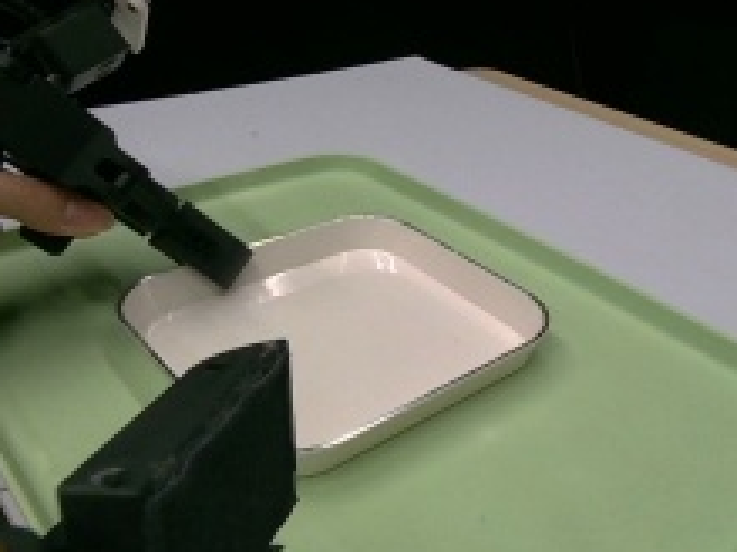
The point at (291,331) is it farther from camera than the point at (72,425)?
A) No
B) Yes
B

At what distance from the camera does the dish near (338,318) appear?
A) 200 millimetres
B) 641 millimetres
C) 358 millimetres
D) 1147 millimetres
C

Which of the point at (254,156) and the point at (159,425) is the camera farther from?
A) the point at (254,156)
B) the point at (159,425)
A

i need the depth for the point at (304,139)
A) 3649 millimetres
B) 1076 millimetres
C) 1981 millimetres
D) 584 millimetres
D

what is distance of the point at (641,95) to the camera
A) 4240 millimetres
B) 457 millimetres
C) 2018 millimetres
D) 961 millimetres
C

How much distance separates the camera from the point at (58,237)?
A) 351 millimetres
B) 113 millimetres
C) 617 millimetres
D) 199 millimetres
A

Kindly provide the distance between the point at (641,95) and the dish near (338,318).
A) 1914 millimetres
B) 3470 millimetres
A

